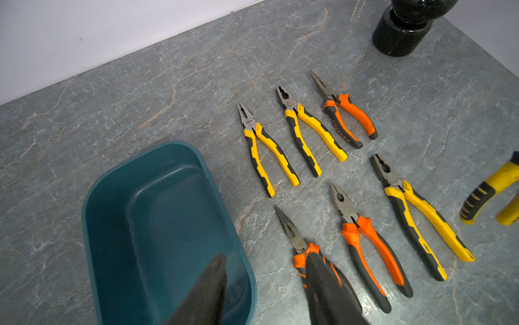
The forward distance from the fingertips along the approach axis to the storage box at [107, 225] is 124 mm.
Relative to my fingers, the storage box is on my left.
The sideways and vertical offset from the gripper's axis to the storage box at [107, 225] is 213 mm left and 100 mm down.
